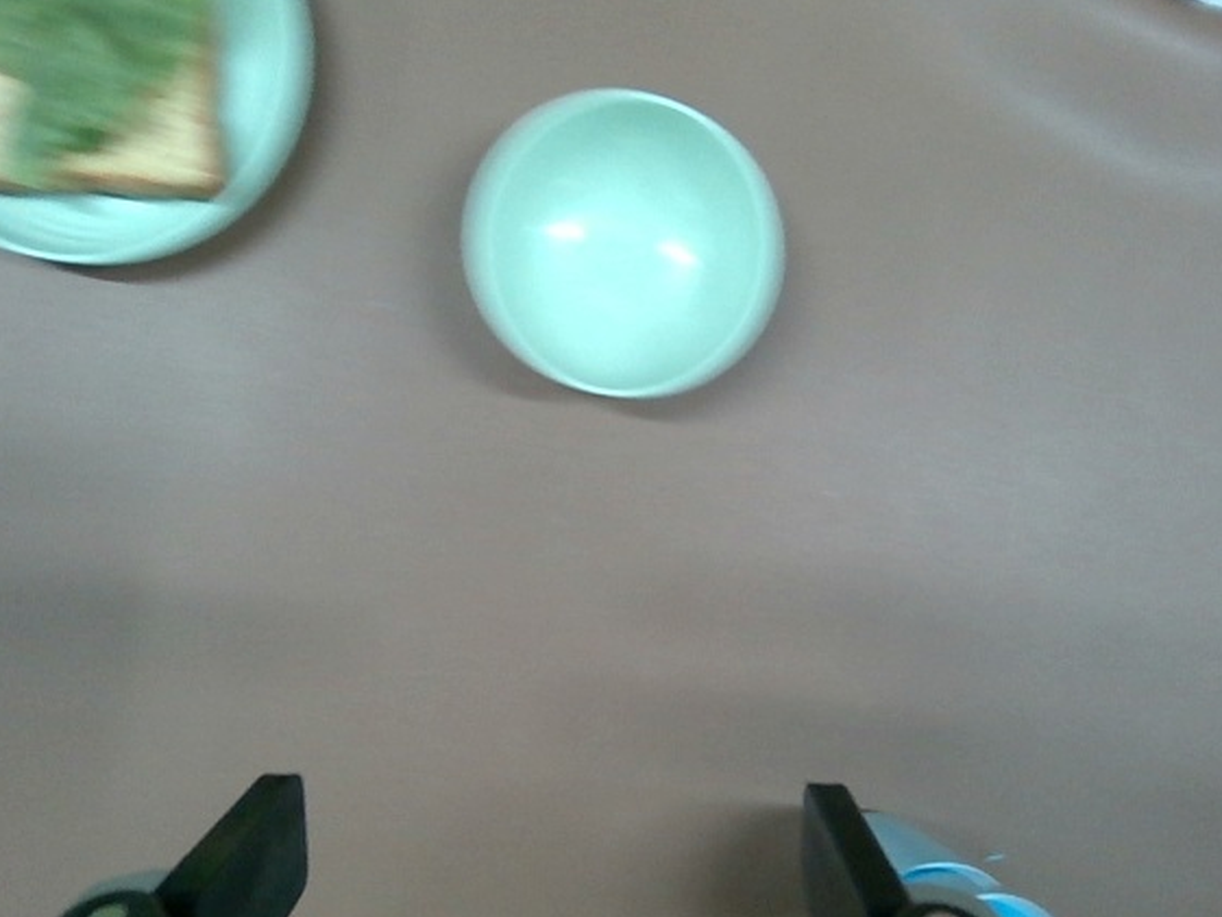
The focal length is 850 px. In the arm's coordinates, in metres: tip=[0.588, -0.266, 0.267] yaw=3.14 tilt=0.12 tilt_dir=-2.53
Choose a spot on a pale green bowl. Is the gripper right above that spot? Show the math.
Pale green bowl: at (624, 247)
Going straight down, the gripper lands at: (538, 620)
Error right in the image ~ 0.046 m
Error up in the image ~ 0.185 m
Image right, in the arm's axes = (cos(yaw), sin(yaw)) = (cos(3.14), sin(3.14)) = (-1.000, 0.002)
Image up, in the arm's axes = (-sin(yaw), cos(yaw)) = (-0.002, -1.000)
Move = error right * image right + error up * image up = 0.046 * (-1.000, 0.002) + 0.185 * (-0.002, -1.000) = (-0.046, -0.185) m
New position = tip + move = (0.588, -0.266) + (-0.046, -0.185) = (0.542, -0.451) m
Distance to move = sqrt((-0.046)**2 + (-0.185)**2) = 0.191 m
Lined up (within 0.02 m)? 0.191 >= 0.02, so no
